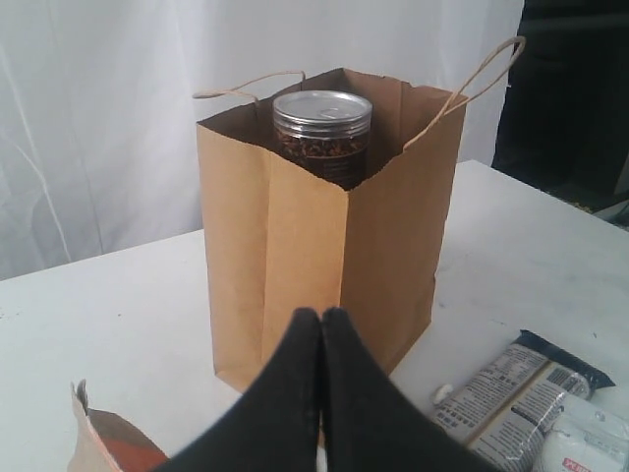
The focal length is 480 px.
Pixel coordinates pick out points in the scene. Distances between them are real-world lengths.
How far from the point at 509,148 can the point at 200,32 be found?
2.277 metres

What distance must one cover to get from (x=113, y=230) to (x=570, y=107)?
7.640ft

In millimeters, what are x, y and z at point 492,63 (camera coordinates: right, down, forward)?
(359, -302, 978)

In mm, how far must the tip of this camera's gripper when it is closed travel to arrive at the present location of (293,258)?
220

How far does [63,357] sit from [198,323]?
0.139m

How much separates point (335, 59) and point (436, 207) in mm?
455

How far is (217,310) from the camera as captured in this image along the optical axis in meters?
0.429

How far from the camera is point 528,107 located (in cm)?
251.0

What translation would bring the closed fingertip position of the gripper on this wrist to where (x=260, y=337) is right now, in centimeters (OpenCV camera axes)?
(-4.6, 7.2, 28.7)

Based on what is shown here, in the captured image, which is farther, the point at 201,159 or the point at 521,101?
the point at 521,101

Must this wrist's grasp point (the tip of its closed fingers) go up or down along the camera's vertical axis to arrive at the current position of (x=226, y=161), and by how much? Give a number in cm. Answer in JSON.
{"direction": "up", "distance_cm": 6.9}

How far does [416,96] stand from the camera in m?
0.461

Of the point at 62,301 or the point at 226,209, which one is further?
the point at 62,301

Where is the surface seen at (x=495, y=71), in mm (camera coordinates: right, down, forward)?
(369, -290, 989)

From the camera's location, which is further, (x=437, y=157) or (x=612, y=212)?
(x=612, y=212)

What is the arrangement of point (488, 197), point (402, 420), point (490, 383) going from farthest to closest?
point (488, 197) > point (490, 383) > point (402, 420)

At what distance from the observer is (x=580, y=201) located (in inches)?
93.75

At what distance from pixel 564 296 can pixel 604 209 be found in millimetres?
1995

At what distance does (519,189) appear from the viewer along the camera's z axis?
894mm

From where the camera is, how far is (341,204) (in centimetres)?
28.9

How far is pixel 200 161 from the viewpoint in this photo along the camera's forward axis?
361 mm

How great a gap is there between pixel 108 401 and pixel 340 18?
2.069 feet

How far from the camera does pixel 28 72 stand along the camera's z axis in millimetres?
623

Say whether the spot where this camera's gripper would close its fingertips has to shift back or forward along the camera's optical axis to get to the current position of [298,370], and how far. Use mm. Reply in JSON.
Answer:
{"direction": "back", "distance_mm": 33}

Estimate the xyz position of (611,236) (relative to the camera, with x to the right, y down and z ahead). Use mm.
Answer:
(458, 34, 752)

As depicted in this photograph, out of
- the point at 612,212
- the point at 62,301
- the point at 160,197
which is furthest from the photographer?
the point at 612,212

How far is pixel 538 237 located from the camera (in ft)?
2.442
